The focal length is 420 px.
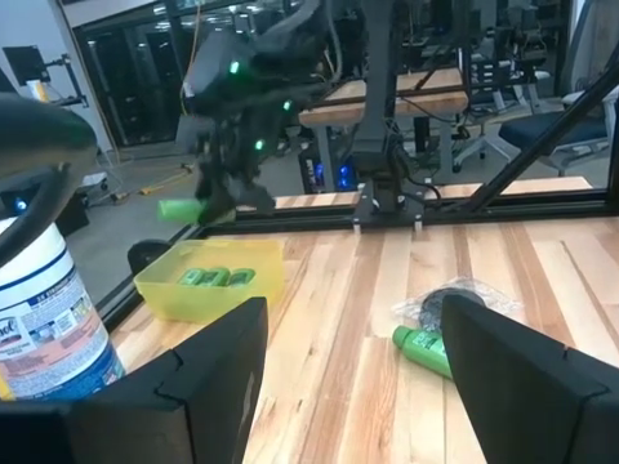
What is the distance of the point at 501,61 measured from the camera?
2.497m

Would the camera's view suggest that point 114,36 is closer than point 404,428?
No

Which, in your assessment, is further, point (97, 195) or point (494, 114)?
point (97, 195)

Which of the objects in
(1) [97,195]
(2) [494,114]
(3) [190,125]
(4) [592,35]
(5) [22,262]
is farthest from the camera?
(1) [97,195]

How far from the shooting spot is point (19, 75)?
3.862m

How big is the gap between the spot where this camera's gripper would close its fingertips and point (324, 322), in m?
0.435

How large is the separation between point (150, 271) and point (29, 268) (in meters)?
0.239

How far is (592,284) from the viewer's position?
50.6 centimetres

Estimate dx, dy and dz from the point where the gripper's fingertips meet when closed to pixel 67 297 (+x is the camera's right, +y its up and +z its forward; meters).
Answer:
(-0.241, -0.041, 0.288)

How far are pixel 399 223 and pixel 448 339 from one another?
64.4 cm

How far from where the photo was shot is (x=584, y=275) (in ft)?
1.722

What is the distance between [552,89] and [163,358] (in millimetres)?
3223

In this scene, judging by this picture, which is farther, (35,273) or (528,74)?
(528,74)

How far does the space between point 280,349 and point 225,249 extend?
221mm

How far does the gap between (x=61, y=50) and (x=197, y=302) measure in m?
5.296

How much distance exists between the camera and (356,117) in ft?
6.545

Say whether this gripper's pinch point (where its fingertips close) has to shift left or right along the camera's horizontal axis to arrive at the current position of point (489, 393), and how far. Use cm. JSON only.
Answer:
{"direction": "right", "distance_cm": 2.3}

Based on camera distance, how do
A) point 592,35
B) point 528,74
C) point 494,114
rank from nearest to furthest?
point 528,74
point 592,35
point 494,114

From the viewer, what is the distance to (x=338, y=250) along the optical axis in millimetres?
705

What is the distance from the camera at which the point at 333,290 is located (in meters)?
0.596

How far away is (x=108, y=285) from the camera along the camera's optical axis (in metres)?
2.612

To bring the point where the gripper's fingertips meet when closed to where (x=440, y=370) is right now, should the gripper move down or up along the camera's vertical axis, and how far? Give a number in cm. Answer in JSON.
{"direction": "down", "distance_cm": 11.8}

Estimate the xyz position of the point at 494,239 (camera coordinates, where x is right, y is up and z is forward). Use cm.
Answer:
(29.3, -1.1, 65.3)

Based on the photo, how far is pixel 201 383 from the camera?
63 mm

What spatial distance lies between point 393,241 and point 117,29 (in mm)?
5127

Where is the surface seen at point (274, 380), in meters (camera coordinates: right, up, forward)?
(-0.038, -0.162, 0.454)

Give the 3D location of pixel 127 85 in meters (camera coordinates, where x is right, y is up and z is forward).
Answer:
(-2.123, 1.704, 4.919)
